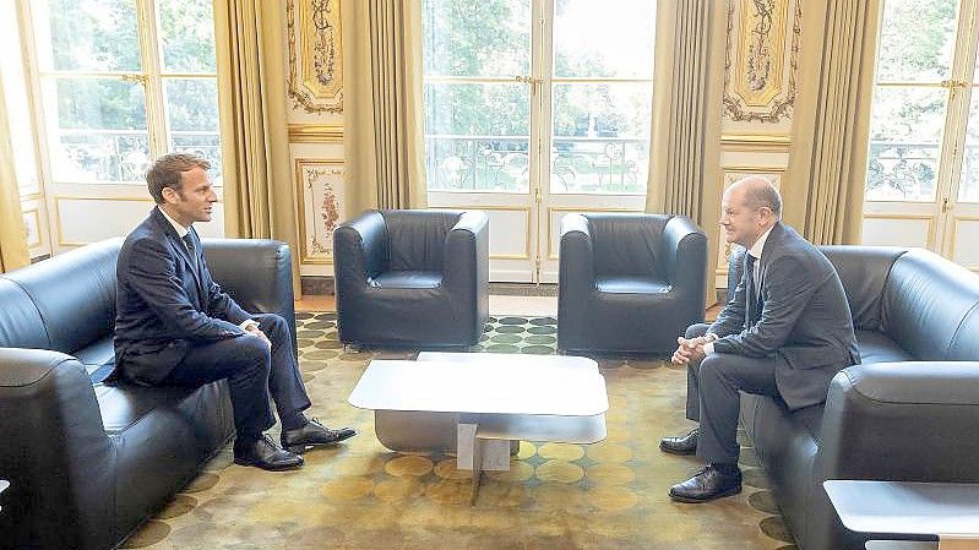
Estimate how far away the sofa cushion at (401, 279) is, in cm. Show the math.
Opposite edges: (371, 279), (441, 279)
Real span ~ 37.1 cm
Span in pixels = 441 - 371 = 70 px
Focal length ~ 800 px
Distance from the camera = focal length * real span / span in pixels = 800 * 37.1 / 70 = 424.0 cm
